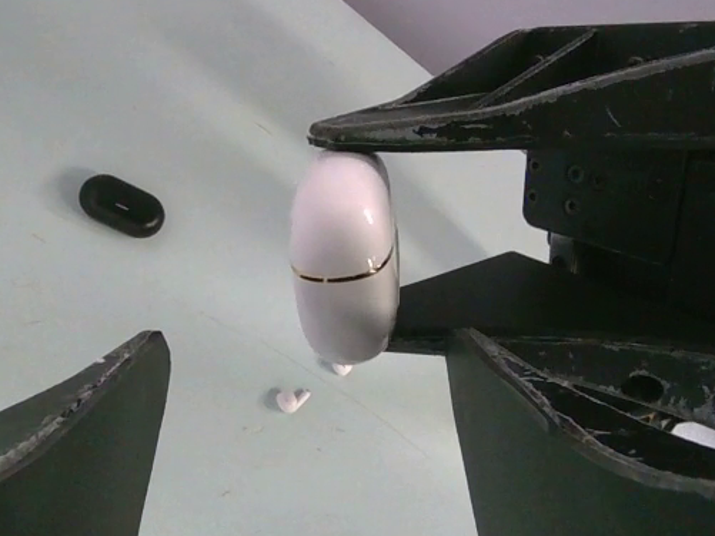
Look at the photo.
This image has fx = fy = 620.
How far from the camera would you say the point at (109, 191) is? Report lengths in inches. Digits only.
18
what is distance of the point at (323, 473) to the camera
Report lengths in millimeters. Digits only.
487
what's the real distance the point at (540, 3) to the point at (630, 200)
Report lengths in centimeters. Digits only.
63
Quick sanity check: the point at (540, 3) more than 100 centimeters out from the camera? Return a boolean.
False
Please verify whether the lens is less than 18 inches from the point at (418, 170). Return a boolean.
False
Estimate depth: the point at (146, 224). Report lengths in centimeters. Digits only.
47
